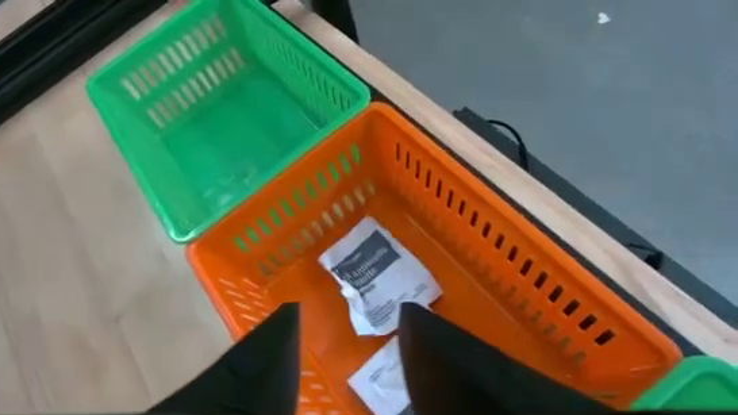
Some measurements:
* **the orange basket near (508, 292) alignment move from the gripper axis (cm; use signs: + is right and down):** 7.4, 3.1
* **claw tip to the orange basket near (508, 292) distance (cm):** 10.9
